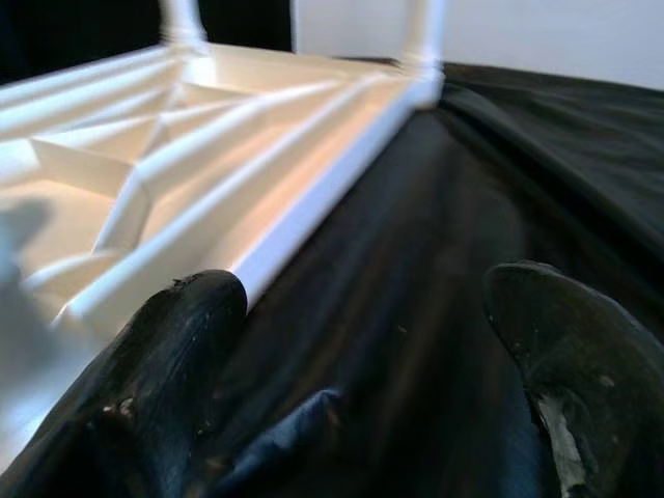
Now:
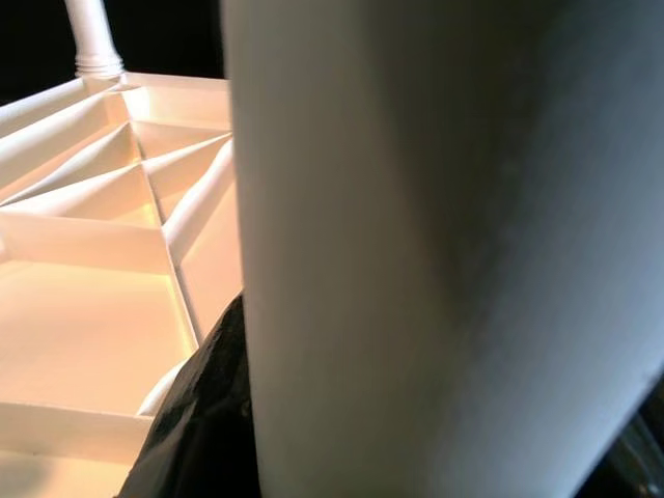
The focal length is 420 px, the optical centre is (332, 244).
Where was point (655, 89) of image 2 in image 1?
out of view
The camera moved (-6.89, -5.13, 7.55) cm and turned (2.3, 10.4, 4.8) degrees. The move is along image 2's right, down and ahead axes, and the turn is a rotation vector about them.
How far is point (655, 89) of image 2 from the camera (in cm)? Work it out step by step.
Match in image 1: out of view, so can't triangulate
Depth ≈ 4.0 cm
